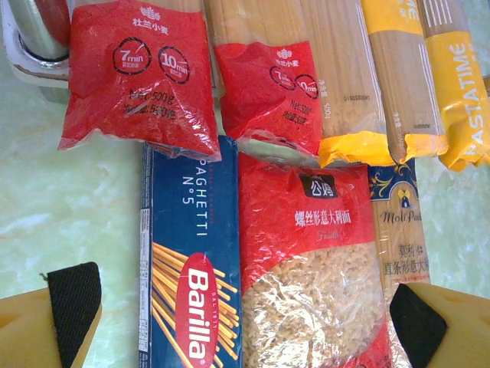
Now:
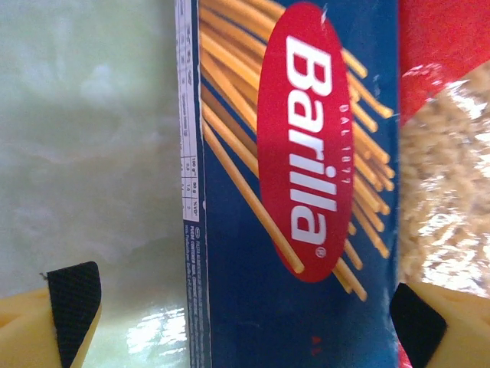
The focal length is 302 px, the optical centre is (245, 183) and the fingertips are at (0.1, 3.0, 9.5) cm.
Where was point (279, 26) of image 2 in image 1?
[185, 264]
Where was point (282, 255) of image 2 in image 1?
[184, 365]
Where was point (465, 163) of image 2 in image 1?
[274, 308]
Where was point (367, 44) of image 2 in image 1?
[224, 263]
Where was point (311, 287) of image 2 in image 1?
out of view
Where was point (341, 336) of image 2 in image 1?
out of view
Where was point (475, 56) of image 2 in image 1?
[274, 260]
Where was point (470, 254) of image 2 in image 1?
[277, 353]
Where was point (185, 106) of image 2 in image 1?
[143, 296]
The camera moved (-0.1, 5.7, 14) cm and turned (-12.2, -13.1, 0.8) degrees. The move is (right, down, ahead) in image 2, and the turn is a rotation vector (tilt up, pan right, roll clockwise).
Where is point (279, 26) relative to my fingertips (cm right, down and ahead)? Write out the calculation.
Same point in image 1: (185, 264)
Lens distortion: small
Without the rotation = (185, 264) rotated by (12.2, 13.1, -0.8) degrees = (257, 197)
Shift in y = 197 − 26 = 171 px
Pixels from centre = 197 − 183 = 14 px
Depth = (focal length × move down − pixels from centre × move ahead) / shift = (302 × 5.7 − 14 × 14) / 171 = (1721.4 − 196) / 171 = 1525.4 / 171 = 8.9 cm
Right of the camera = (x − centre x) × depth / focal length = (279 − 245) × 8.9 / 302 = 1.0 cm
Down from the camera = (y − centre y) × depth / focal length = (26 − 183) × 8.9 / 302 = -4.6 cm
From the fingertips = (right, down, depth) − fingertips = (1.0, -4.6, 8.9) − (0.1, 3.0, 9.5) = (0.9, -7.6, -0.6) cm
Between the fingers? no
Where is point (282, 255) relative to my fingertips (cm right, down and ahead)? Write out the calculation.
Same point in image 1: (184, 365)
Lens distortion: small, but the point shifts too little to triangulate reliably
Estimated depth ≈ 9.0 cm
Right of the camera = (x − centre x) × depth / focal length = (282 − 245) × 9.0 / 302 = 1.1 cm
Down from the camera = (y − centre y) × depth / focal length = (255 − 183) × 9.0 / 302 = 2.1 cm
From the fingertips = (right, down, depth) − fingertips = (1.1, 2.1, 9.0) − (0.1, 3.0, 9.5) = (1.0, -0.9, -0.5) cm
Between the fingers? yes
